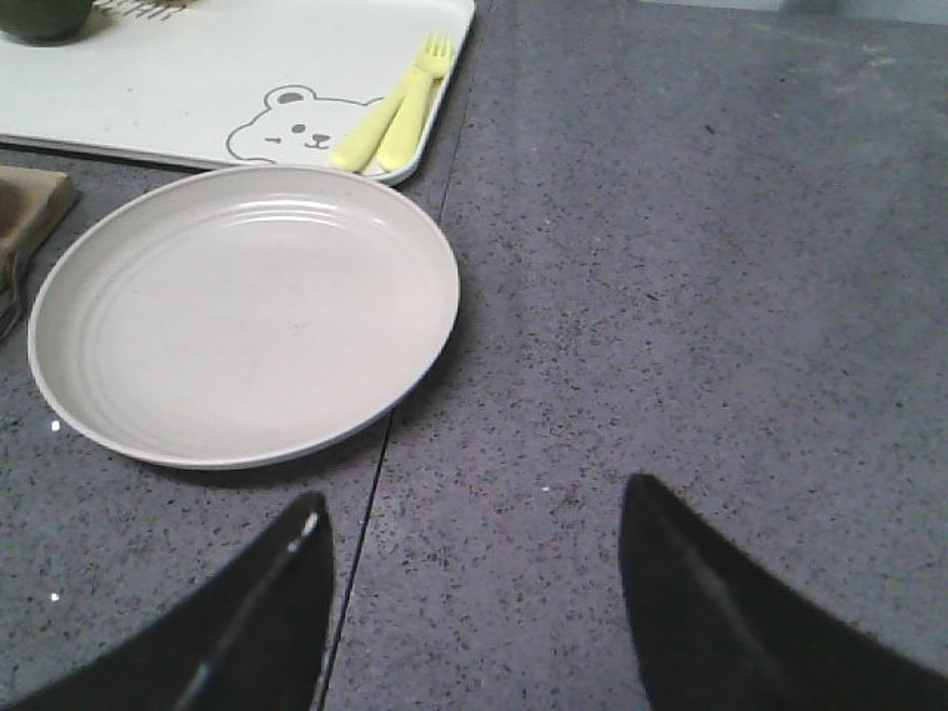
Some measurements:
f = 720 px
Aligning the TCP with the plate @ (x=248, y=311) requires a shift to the left.
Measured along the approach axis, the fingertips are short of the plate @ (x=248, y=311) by 10.3 inches.
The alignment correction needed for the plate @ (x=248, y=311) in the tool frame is 4.6 inches to the left and 1.9 inches down.
